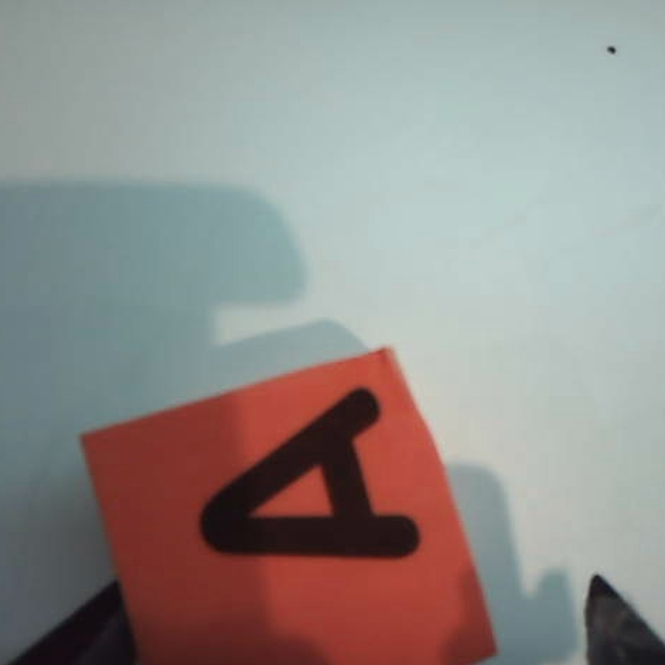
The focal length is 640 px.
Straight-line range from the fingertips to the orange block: 0.6 in.
